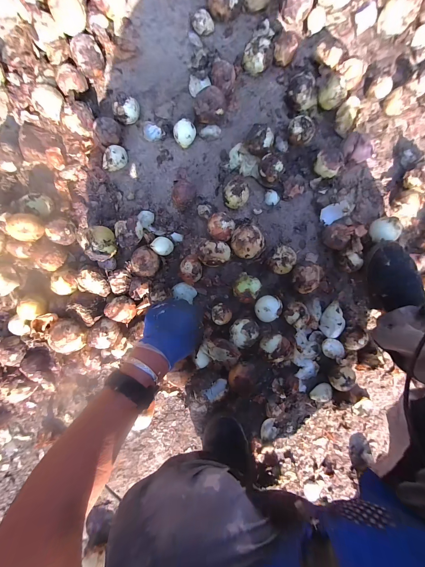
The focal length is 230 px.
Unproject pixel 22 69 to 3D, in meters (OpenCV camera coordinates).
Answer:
(-0.388, -0.437, 0.461)

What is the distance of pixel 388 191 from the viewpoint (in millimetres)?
534

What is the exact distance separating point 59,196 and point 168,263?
0.868 feet

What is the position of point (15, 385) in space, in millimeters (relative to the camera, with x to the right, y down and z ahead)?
(-383, 197, 438)

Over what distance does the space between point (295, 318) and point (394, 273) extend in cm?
22.1

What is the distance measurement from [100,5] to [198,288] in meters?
0.602

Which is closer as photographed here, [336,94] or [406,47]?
[336,94]

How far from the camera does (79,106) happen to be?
0.439m

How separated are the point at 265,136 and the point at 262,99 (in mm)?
132

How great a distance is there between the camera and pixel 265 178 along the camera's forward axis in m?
0.511

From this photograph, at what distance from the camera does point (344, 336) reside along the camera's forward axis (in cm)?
51.3

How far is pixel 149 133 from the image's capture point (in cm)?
49.5

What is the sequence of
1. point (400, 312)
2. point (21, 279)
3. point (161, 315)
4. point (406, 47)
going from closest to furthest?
point (161, 315) → point (400, 312) → point (21, 279) → point (406, 47)

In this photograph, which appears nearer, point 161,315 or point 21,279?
point 161,315

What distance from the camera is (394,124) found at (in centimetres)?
54.3

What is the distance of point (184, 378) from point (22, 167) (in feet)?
1.845

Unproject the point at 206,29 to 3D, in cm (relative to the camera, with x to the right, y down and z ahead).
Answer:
(-1.3, -56.3, 49.9)

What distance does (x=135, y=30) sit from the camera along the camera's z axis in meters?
0.497

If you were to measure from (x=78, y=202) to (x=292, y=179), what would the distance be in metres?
0.482

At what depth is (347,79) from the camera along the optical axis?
0.500 meters

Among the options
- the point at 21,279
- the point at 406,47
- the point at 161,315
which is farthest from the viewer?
the point at 406,47

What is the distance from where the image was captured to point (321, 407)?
55.1 centimetres

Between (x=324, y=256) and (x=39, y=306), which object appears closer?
(x=39, y=306)
